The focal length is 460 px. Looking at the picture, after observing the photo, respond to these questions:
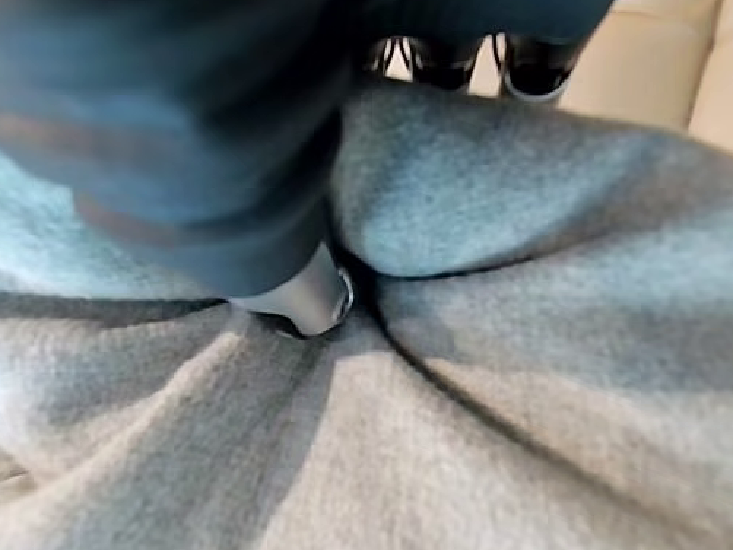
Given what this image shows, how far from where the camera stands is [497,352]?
0.280ft

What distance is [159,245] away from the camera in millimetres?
64

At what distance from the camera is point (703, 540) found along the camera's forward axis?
74 millimetres

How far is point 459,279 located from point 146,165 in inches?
2.24

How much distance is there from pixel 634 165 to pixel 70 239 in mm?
98

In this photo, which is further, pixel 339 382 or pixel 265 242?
pixel 339 382

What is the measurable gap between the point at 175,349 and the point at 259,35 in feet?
0.198

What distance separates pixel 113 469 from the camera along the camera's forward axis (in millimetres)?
76

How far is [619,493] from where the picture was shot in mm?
79

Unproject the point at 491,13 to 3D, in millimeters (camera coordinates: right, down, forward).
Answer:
(20, -41, 75)

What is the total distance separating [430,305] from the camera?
0.294 feet

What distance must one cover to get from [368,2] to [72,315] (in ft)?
0.242

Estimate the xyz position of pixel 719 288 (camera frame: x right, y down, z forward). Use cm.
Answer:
(6.2, 0.2, 8.6)

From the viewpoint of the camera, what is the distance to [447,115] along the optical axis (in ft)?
0.266

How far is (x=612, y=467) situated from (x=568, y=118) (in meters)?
0.061

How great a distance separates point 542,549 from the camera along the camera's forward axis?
74 millimetres

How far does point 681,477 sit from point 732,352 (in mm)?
24

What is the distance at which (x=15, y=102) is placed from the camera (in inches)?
1.90

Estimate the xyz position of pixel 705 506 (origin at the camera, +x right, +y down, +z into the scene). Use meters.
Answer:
(0.054, 0.037, 0.076)
